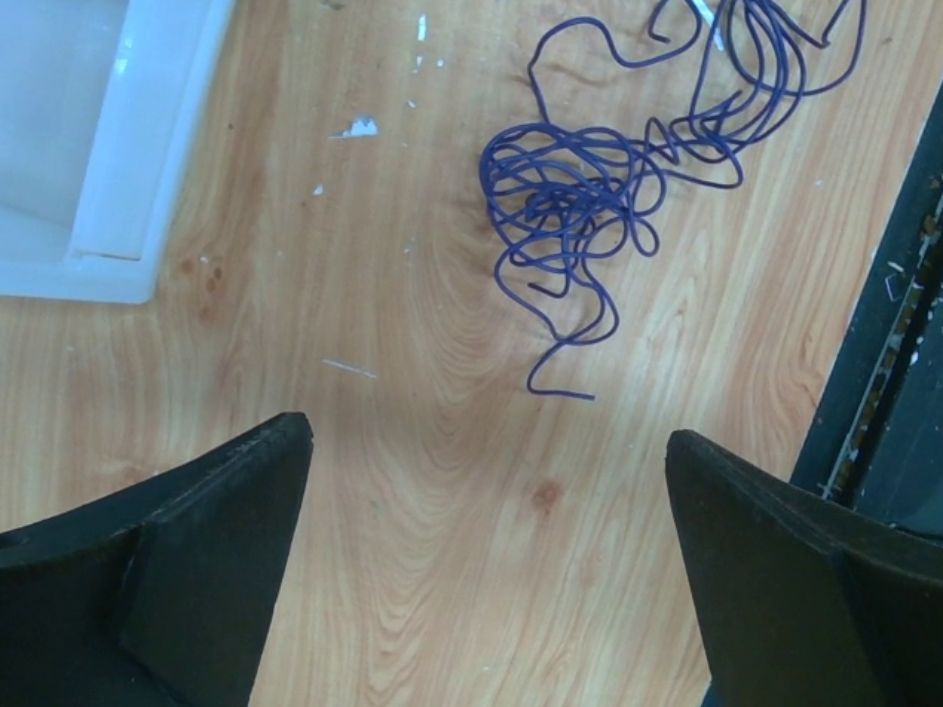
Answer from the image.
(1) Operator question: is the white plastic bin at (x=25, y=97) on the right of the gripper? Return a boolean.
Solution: false
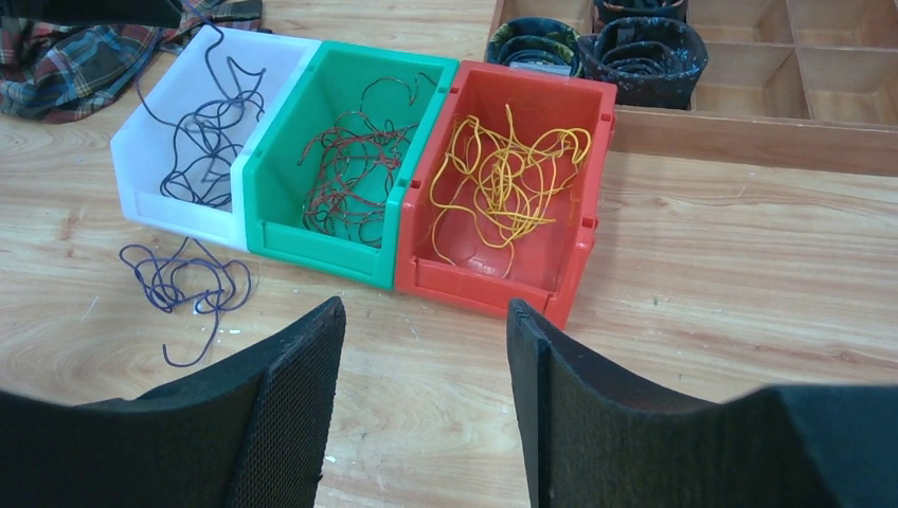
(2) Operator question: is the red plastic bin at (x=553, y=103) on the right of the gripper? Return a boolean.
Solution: true
